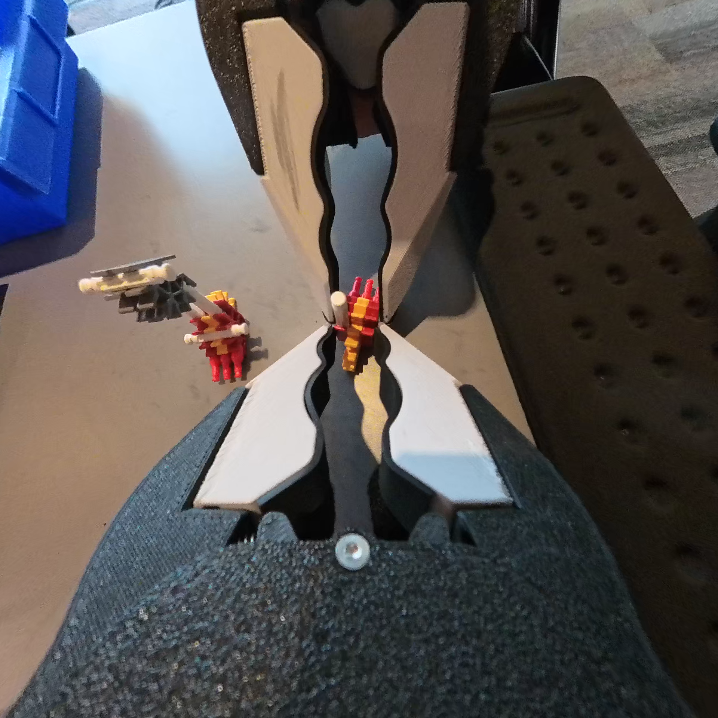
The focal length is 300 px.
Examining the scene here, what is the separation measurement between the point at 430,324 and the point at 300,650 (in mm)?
142

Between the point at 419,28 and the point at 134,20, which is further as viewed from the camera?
the point at 134,20

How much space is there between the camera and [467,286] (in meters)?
0.164

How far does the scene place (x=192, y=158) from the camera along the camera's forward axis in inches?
8.62

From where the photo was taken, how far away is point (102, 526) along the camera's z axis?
153 millimetres

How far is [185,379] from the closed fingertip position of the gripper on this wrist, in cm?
10.4

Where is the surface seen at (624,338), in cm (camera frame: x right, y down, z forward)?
(11.2, -0.8, 12.7)

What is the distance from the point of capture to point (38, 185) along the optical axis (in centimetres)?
18.0

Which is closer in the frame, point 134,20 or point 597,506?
point 597,506

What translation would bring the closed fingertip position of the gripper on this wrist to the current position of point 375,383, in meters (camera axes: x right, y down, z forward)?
(0.008, 0.028, 0.004)

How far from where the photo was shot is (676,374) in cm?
12.0

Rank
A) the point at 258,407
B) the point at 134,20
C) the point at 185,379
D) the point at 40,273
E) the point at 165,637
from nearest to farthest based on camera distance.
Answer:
the point at 165,637 → the point at 258,407 → the point at 185,379 → the point at 40,273 → the point at 134,20

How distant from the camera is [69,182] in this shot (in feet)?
0.749

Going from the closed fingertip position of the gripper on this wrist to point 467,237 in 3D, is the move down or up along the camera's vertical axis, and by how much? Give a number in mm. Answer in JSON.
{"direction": "up", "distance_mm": 52}

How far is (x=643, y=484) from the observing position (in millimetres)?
111

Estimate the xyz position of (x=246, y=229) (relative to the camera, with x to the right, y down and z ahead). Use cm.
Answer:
(-7.2, -8.3, 19.5)

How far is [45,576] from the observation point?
5.89 inches

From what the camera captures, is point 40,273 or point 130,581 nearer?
point 130,581

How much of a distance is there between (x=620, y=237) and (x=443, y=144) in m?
0.103

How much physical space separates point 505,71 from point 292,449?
270mm

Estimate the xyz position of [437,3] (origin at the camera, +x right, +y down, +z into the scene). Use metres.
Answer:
(0.022, -0.101, 0.085)

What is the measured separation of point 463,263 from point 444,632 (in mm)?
163

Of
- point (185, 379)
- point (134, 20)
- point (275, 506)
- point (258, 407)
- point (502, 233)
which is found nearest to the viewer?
point (275, 506)

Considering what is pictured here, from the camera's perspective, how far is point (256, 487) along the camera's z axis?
0.215 ft

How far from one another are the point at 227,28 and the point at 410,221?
0.266ft

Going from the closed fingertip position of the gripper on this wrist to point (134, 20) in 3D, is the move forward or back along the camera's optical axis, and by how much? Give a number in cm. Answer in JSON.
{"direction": "forward", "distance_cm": 12.7}

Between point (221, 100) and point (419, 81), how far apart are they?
8.65 inches
